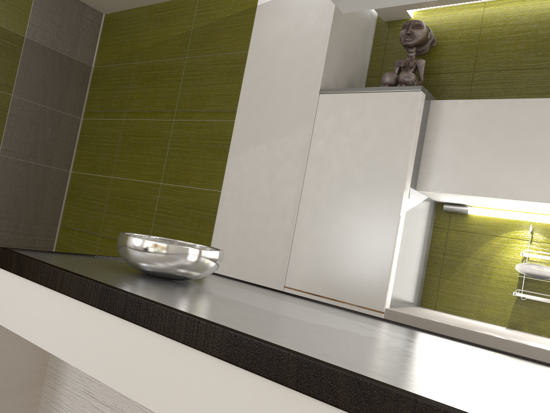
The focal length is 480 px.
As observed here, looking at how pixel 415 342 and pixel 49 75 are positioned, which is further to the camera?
pixel 49 75

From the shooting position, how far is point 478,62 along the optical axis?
97.0 inches

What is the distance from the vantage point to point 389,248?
6.88 feet

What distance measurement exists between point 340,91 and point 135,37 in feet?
5.97

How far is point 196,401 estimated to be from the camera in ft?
2.77

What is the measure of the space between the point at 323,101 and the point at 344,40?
0.42 meters

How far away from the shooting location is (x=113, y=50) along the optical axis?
3571 millimetres

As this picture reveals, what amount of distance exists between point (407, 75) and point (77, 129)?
2515 mm

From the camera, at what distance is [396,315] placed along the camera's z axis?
2.03m

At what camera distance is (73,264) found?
1.30m

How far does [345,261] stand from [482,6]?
153 cm

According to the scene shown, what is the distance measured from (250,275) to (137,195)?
110 cm

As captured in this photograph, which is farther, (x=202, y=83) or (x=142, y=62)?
(x=142, y=62)

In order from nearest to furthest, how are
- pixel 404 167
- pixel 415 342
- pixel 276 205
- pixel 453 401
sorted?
pixel 453 401, pixel 415 342, pixel 404 167, pixel 276 205

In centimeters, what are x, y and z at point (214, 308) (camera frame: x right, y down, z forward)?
(-13, 22, 102)

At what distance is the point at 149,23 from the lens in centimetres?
336

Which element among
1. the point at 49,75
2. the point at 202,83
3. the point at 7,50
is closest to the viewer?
the point at 202,83

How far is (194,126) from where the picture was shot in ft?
9.62

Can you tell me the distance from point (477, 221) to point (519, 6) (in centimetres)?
110

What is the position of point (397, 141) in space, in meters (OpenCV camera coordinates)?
(0.55, -0.29, 2.15)

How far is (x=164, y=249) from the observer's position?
1.27m

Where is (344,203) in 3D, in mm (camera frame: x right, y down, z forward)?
(327, -17, 2259)

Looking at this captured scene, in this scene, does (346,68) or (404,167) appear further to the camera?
(346,68)
